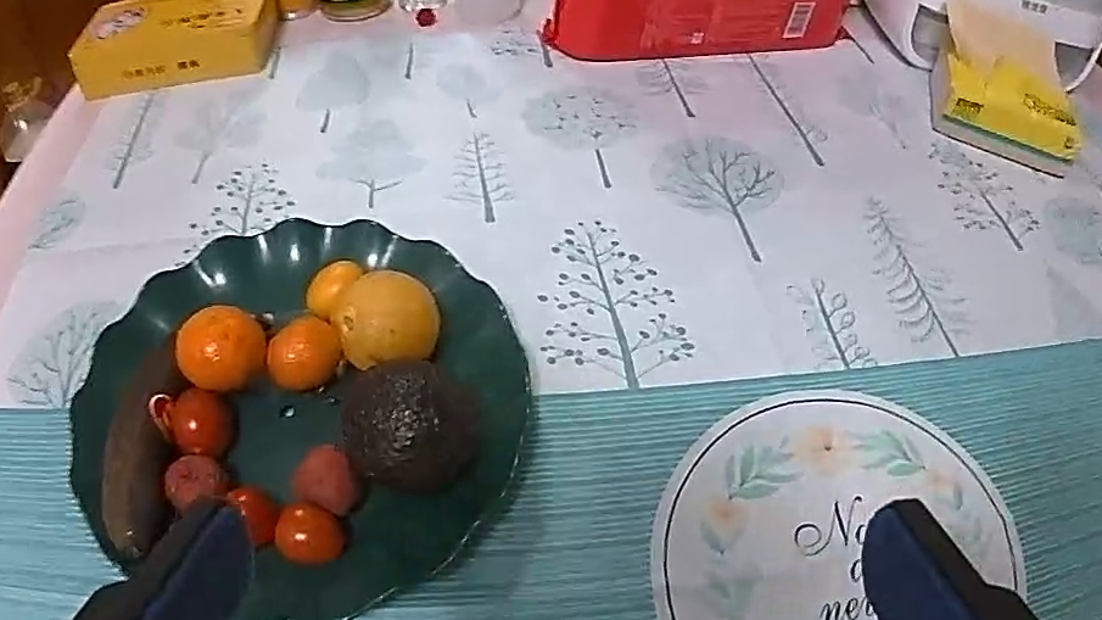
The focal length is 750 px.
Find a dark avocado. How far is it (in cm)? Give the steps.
Pixel: (407, 413)
Endpoints: (341, 426), (479, 426)
Size in the image = 479 − 341 = 138 px
True size ≈ 6.0 cm
Distance from the camera = focal length × true size / size in the image = 750 × 6.0 / 138 = 32.6 cm
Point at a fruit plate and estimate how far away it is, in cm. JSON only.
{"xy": [407, 538], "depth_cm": 31.7}
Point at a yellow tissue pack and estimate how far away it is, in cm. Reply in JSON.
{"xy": [995, 83], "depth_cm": 53.0}
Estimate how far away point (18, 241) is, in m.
0.446
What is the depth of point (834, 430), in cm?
37.7
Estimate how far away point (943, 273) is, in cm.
45.8
